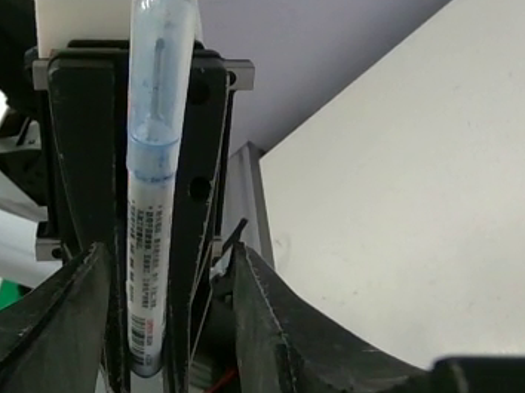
The distance between the lens and the translucent light blue pen cap located at (163,9) is 112 mm.
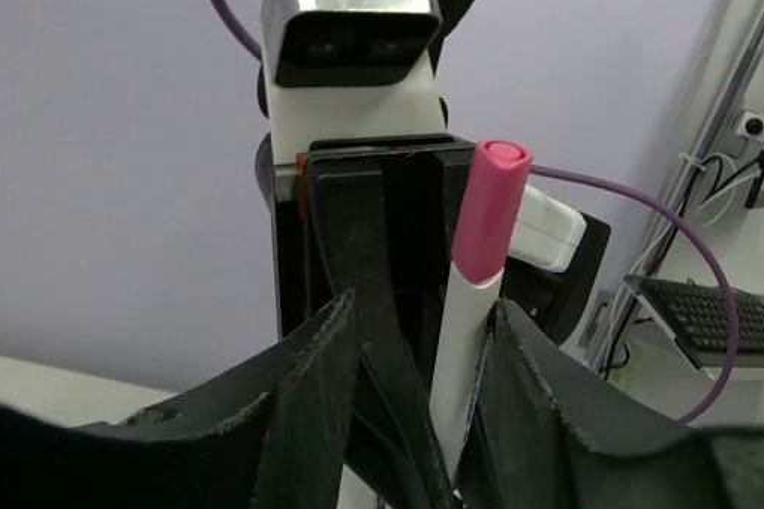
The distance between the lens and the pink cap located at (499,162) is 119 mm.
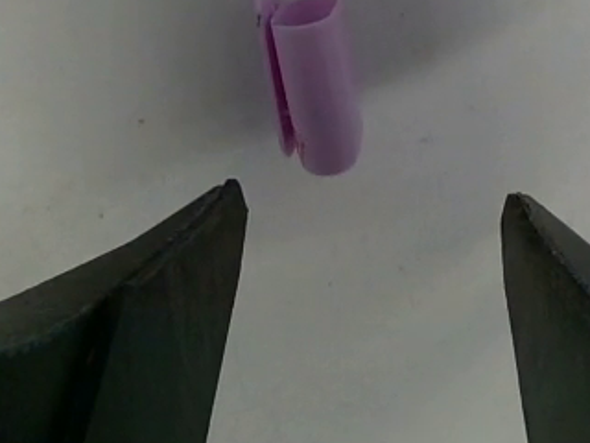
The distance between the lens and the short lilac plastic pen cap located at (303,28) is 157 mm.
